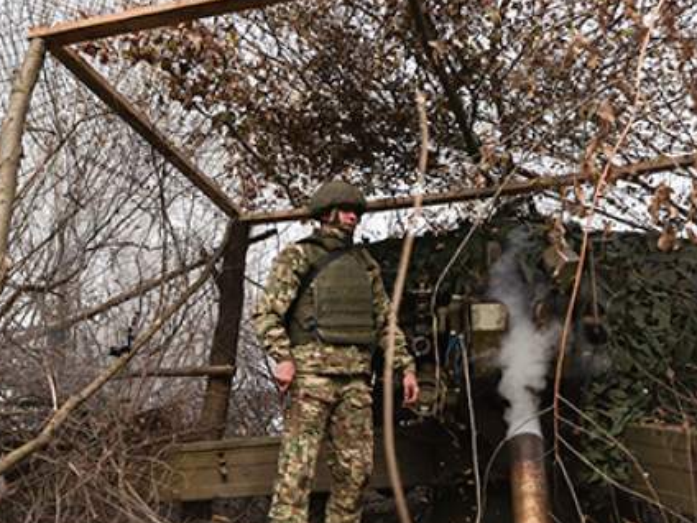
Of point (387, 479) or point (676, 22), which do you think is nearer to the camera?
point (676, 22)

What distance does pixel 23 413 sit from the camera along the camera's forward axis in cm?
632

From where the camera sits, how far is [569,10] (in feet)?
17.3

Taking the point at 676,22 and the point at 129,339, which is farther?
the point at 129,339

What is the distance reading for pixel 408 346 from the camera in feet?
20.3

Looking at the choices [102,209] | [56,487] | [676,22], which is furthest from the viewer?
[102,209]

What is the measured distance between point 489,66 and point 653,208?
2183 mm

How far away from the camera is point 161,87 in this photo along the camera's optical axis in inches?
257

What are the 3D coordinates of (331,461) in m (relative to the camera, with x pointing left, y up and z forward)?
(0.11, -1.25, 5.77)

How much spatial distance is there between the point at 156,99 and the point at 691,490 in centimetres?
430

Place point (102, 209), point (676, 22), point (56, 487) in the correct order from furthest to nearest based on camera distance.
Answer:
point (102, 209), point (56, 487), point (676, 22)

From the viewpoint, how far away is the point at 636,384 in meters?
5.56

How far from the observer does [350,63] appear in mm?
6189

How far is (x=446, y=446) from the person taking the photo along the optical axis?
20.5 feet

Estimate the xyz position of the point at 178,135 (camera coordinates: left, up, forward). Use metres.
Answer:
(1.25, 0.90, 6.88)

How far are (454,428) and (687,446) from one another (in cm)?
163

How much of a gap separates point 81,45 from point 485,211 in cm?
263

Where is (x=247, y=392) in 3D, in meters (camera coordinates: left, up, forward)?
(0.89, -1.15, 8.11)

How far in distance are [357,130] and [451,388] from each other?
1.92 meters

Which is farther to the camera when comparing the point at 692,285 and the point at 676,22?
the point at 692,285

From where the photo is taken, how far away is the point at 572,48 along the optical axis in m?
5.06

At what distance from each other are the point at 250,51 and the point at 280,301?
1.65m

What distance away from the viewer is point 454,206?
7115 mm
